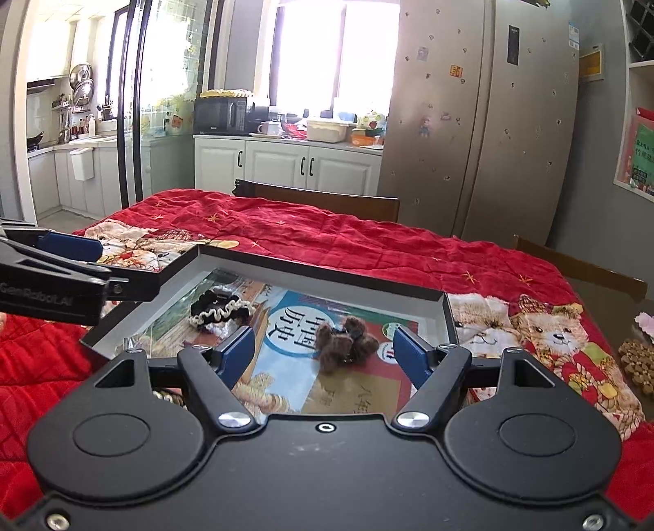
which one is more distant the spot at column 447, row 121 or the spot at column 323, row 331
the spot at column 447, row 121
Judging from the image, how far is the spot at column 360, row 356 from the spot at column 242, row 169? Roughly is fine.
about 191 cm
The brown scrunchie at column 346, row 339: more than 10 cm from the lens or not?
yes
